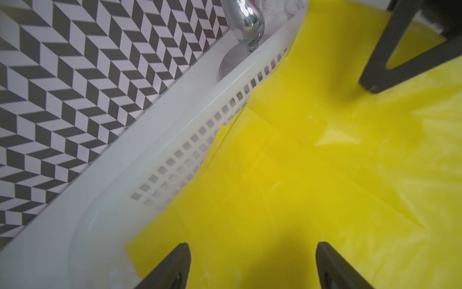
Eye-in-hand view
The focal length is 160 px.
(1) Which direction, left or right, aligns the end effector with the yellow sheet at (334, 164)?
Solution: right
(2) Is the gripper going to be short of the yellow sheet at (334, 164) even after moving 2 cm in the direction it points?
Solution: Yes.
(3) What is the vertical displacement of the yellow sheet at (334, 164) from the gripper axis in the tool frame, in centimetres? Use signs: + is up.
Solution: +1.7
